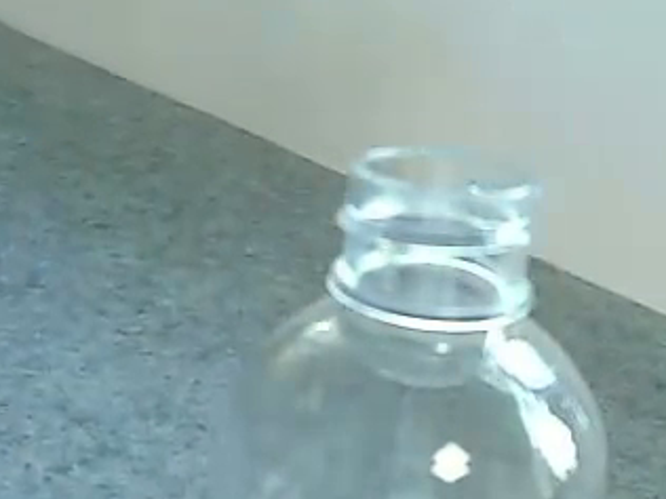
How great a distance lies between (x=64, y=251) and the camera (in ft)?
1.409

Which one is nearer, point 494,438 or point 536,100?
point 494,438

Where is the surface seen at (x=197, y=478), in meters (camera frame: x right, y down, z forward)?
(-0.045, 0.076, 0.310)

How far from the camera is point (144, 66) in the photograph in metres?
0.634

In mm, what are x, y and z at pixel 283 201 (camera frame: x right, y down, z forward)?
(-26, -25, 513)

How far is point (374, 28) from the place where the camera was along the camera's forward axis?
1.730ft

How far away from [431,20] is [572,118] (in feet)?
0.301

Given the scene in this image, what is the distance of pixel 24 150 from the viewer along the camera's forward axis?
51.5cm

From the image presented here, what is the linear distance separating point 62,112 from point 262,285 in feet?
0.683

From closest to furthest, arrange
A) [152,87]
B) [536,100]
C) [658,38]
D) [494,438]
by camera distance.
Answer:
1. [494,438]
2. [658,38]
3. [536,100]
4. [152,87]

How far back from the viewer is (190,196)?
50.0cm

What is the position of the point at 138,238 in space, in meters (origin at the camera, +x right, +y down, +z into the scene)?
(-0.090, -0.004, 0.450)

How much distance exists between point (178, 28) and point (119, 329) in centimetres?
28.3

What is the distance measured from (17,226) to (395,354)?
0.357 metres

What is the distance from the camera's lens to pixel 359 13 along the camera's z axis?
1.740 ft

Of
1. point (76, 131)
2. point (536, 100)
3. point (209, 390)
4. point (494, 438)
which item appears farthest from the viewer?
point (76, 131)

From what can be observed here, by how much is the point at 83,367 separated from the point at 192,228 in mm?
128

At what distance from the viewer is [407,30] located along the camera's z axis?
515mm

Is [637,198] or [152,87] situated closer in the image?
[637,198]

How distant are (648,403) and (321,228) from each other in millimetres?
186

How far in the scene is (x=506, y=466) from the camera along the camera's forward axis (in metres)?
0.115

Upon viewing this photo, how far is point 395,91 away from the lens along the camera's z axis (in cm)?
53.0

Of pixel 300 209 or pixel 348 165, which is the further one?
pixel 348 165
